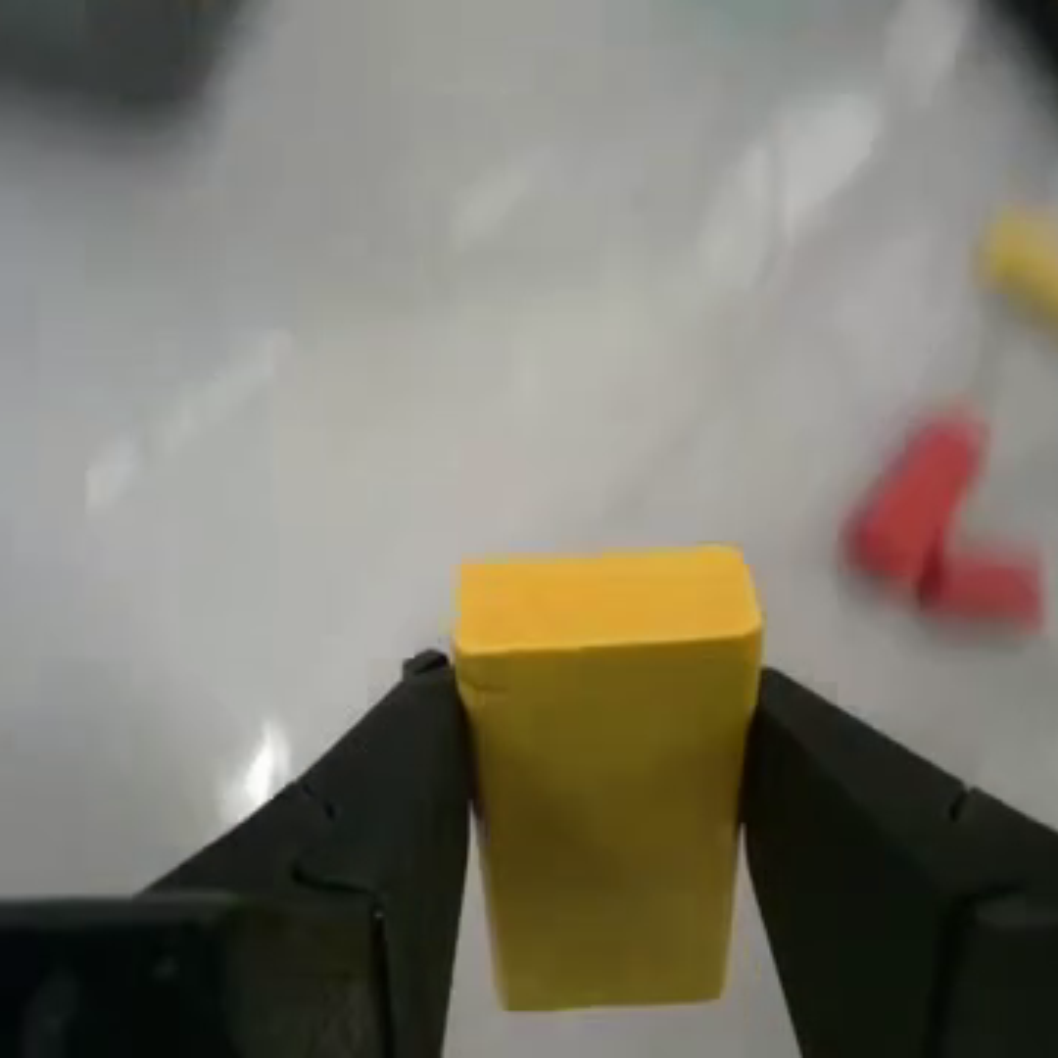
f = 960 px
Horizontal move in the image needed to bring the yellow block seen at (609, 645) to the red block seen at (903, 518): right.
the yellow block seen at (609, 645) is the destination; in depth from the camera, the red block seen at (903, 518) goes closer
